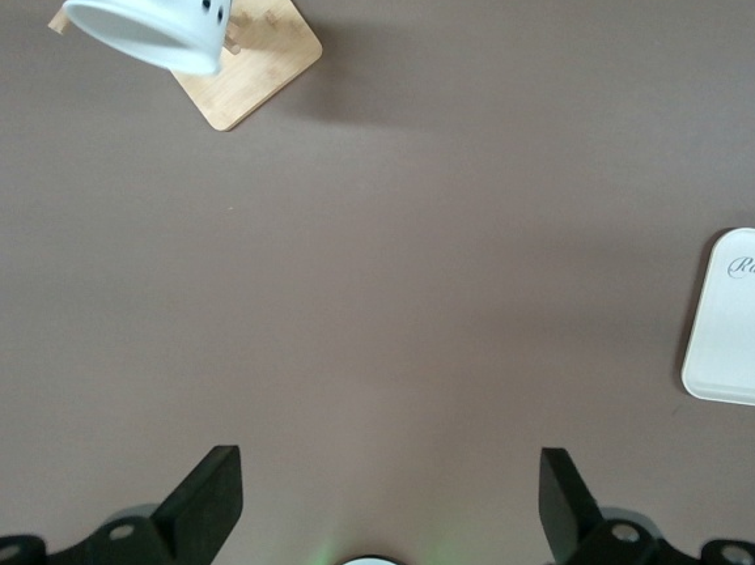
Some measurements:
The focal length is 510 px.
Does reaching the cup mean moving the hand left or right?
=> Left
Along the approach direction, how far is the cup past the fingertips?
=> Approx. 16.3 cm
